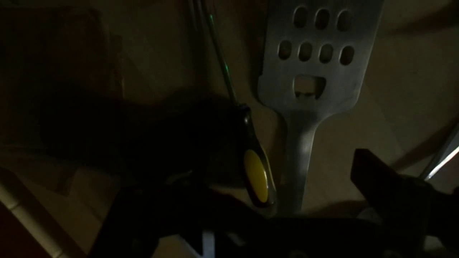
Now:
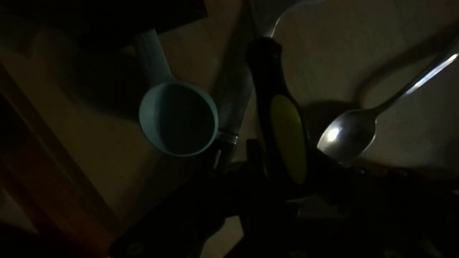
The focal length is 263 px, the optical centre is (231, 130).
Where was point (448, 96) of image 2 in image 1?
[449, 188]
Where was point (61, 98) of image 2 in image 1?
[93, 223]
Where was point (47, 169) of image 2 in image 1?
out of view
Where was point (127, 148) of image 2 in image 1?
out of view
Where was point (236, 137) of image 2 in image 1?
hidden
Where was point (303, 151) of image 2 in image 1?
moved
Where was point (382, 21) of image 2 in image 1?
[379, 135]
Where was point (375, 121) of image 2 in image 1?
hidden
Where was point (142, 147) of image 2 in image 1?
out of view
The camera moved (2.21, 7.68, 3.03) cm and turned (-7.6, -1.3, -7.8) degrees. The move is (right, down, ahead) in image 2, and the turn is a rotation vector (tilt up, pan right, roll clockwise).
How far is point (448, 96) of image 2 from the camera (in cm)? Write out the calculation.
In image 1: (449, 188)
Lens distortion: small
Without the rotation = (449, 188) rotated by (7.6, 1.3, 7.8) degrees = (446, 182)
Shift in y = 182 - 96 = 86 px
Pixels from centre = 182 - 130 = 52 px
Depth = (focal length * move down - pixels from centre * move ahead) / shift = (263 * 7.68 - 52 * 3.03) / 86 = (2019.84 - 157.56) / 86 = 1862.28 / 86 = 21.7 cm
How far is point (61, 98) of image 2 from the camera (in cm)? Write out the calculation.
In image 1: (93, 223)
Lens distortion: small
Without the rotation = (93, 223) rotated by (7.6, 1.3, 7.8) degrees = (96, 167)
Shift in y = 167 - 98 = 69 px
Pixels from centre = 167 - 130 = 37 px
Depth = (focal length * move down - pixels from centre * move ahead) / shift = (263 * 7.68 - 37 * 3.03) / 69 = (2019.84 - 112.11) / 69 = 1907.73 / 69 = 27.6 cm
